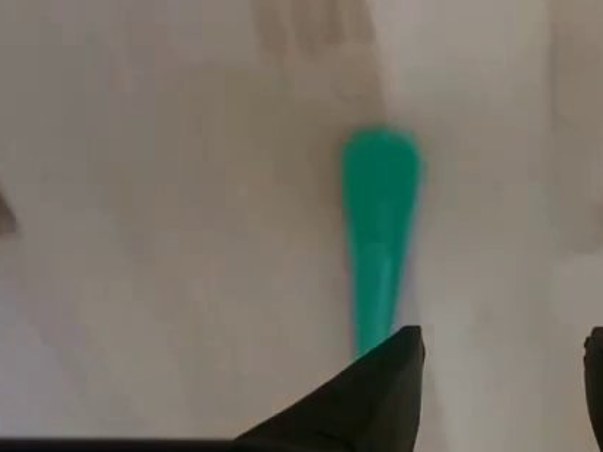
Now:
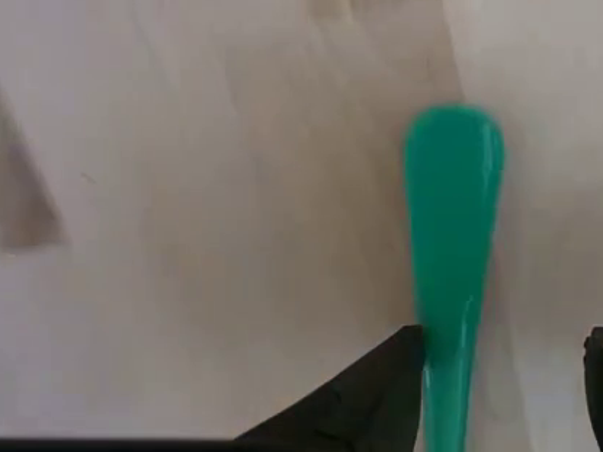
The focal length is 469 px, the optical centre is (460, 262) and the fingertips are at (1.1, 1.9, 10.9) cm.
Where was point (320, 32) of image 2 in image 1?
[272, 63]
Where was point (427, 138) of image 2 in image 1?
[362, 155]
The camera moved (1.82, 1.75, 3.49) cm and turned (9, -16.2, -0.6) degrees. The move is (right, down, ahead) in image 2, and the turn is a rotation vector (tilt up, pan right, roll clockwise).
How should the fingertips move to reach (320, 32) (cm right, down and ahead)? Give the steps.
Same point in image 1: (272, 63)
Lens distortion: small
Corrected for the turn = (272, 63) rotated by (-9, 16.2, 0.6) degrees = (421, 154)
Shift in y = 154 - 32 = 122 px
Pixels from centre = 154 - 262 = -108 px
Depth = (focal length * move down - pixels from centre * move ahead) / shift = (469 * 1.75 - (-108) * 3.49) / 122 = (820.75 - (-376.92)) / 122 = 1197.67 / 122 = 9.8 cm
Right of the camera = (x - centre x) * depth / focal length = (320 - 460) * 9.8 / 469 = -2.9 cm
Down from the camera = (y - centre y) * depth / focal length = (32 - 262) * 9.8 / 469 = -4.8 cm
Offset = (right, down, depth) - fingertips = (-2.9, -4.8, 9.8) - (1.1, 1.9, 10.9) = (-4.0, -6.7, -1.1) cm
Between the fingers? no
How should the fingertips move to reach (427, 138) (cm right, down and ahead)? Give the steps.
Same point in image 1: (362, 155)
Lens distortion: small
Corrected for the turn = (362, 155) rotated by (-9, 16.2, 0.6) degrees = (498, 232)
Shift in y = 232 - 138 = 94 px
Pixels from centre = 232 - 262 = -30 px
Depth = (focal length * move down - pixels from centre * move ahead) / shift = (469 * 1.75 - (-30) * 3.49) / 94 = (820.75 - (-104.7)) / 94 = 925.45 / 94 = 9.8 cm
Right of the camera = (x - centre x) * depth / focal length = (427 - 460) * 9.8 / 469 = -0.7 cm
Down from the camera = (y - centre y) * depth / focal length = (138 - 262) * 9.8 / 469 = -2.6 cm
Offset = (right, down, depth) - fingertips = (-0.7, -2.6, 9.8) - (1.1, 1.9, 10.9) = (-1.8, -4.5, -1.1) cm
Between the fingers? no
